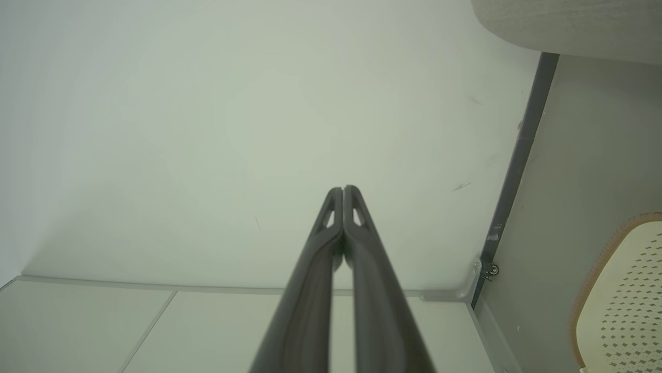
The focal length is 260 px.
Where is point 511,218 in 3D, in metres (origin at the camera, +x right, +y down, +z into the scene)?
(0.548, 0.040, 0.771)

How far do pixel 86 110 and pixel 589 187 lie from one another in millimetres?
1273

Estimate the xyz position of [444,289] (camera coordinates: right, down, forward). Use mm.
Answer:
(441, 328, 997)

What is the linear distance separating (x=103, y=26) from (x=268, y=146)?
1.588 ft

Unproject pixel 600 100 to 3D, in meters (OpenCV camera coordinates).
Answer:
(0.551, -0.215, 0.496)

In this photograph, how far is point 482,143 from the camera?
29.38 inches

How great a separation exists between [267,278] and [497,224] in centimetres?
83.3

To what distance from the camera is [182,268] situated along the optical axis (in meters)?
0.94

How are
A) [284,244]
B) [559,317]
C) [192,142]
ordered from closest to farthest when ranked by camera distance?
[559,317], [192,142], [284,244]

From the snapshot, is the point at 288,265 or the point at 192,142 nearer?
the point at 192,142

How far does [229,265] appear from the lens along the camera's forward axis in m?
0.94

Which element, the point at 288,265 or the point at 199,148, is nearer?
the point at 199,148

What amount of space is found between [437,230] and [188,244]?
34.43 inches

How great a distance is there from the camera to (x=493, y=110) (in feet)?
2.31

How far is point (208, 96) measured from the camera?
67.9 centimetres

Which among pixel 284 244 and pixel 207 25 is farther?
pixel 284 244

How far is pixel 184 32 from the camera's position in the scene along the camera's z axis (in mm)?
607

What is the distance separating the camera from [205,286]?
3.236 feet

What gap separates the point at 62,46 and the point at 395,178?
3.149 feet

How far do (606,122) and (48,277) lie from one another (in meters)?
1.81

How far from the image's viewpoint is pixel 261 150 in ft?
2.46

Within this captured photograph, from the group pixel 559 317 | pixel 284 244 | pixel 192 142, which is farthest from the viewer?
pixel 284 244

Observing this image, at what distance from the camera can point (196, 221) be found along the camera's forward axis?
85.7 cm
